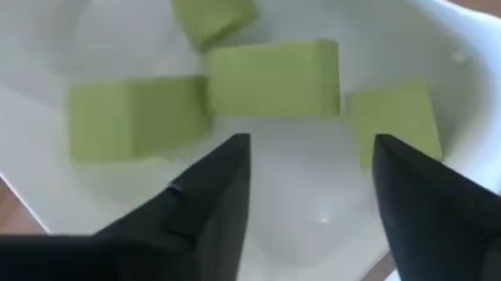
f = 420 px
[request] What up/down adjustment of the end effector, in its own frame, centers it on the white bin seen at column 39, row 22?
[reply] Nudge it 0.5 inches up.
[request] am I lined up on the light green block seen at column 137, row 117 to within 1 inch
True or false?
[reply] false
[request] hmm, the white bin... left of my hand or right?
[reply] Easy: left.
